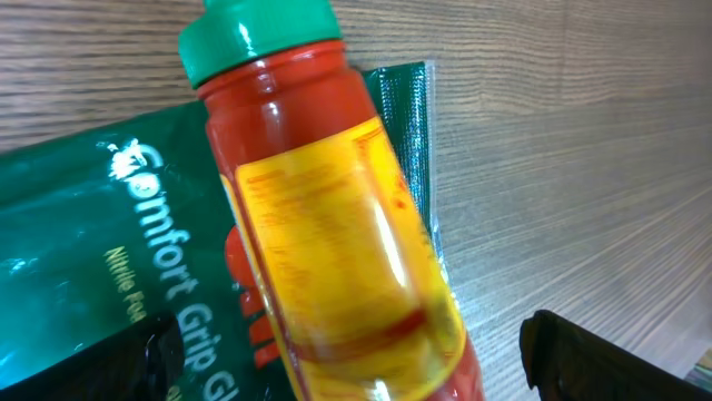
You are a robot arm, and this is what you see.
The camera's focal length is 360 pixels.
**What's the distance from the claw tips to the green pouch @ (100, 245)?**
7.1 cm

